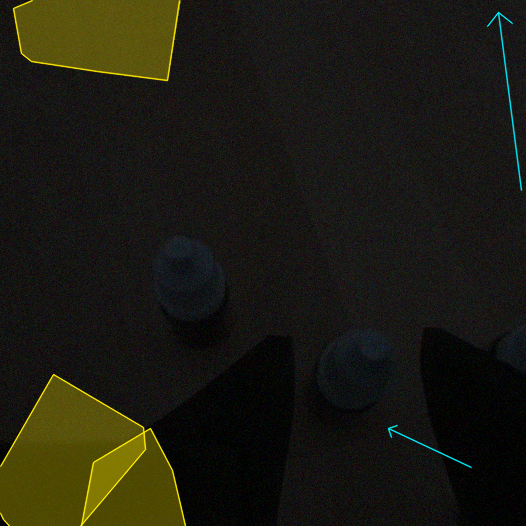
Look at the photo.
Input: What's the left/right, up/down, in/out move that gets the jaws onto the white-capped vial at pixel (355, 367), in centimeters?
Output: Left by 0.1 cm, down by 0.1 cm, back by 0.7 cm.
